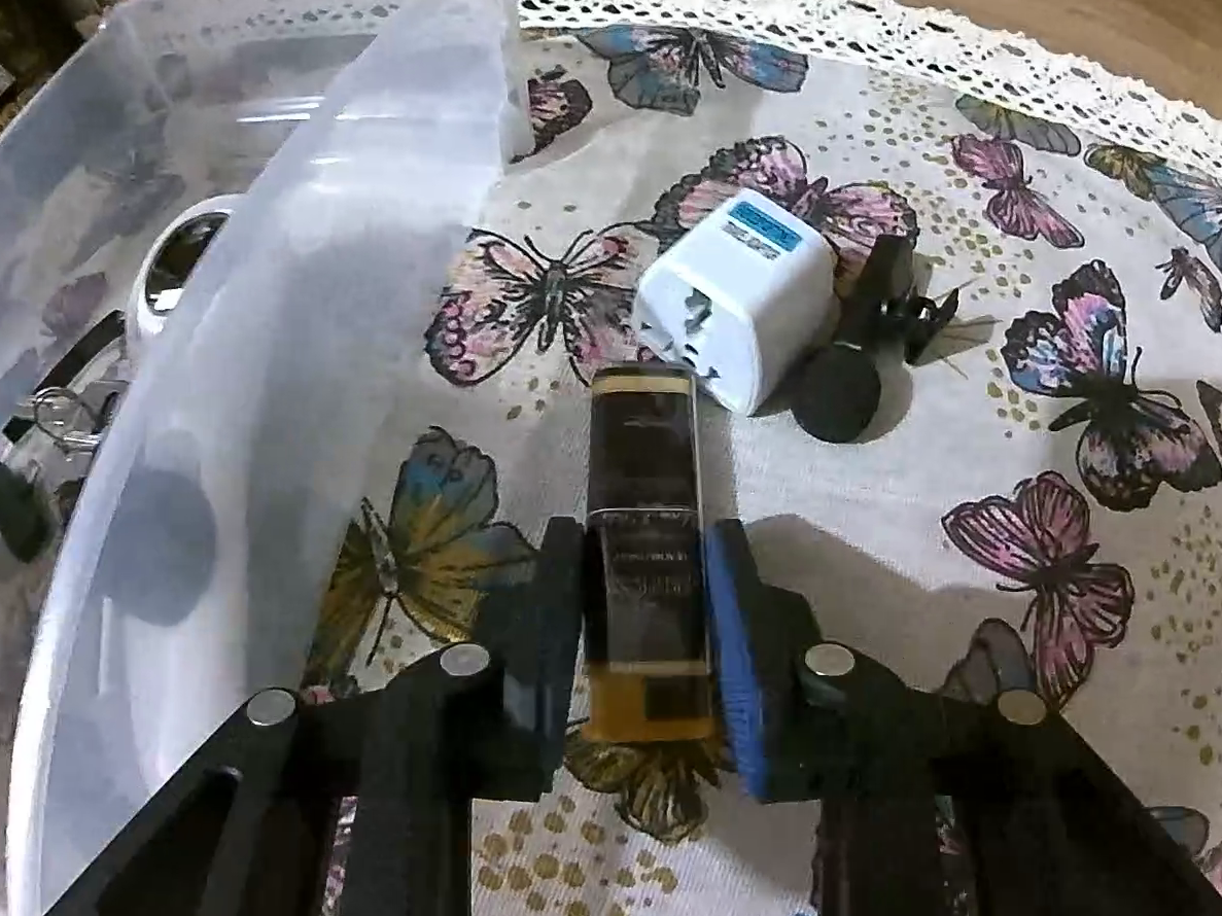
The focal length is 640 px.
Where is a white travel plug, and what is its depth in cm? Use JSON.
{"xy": [738, 295], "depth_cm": 11.7}
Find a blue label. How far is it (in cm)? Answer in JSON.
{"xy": [744, 212], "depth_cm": 12.7}
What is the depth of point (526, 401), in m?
0.145
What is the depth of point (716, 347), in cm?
12.8
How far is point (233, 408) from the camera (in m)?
0.086
